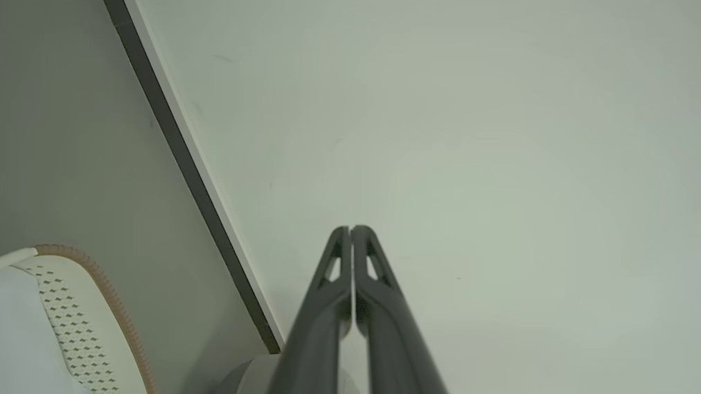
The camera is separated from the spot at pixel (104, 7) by 62.2 cm.
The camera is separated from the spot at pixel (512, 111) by 65.6 cm.
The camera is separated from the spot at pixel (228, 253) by 86.1 cm.
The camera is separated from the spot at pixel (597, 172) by 68.8 cm.
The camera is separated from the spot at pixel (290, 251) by 84.9 cm.
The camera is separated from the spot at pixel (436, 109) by 66.8 cm.
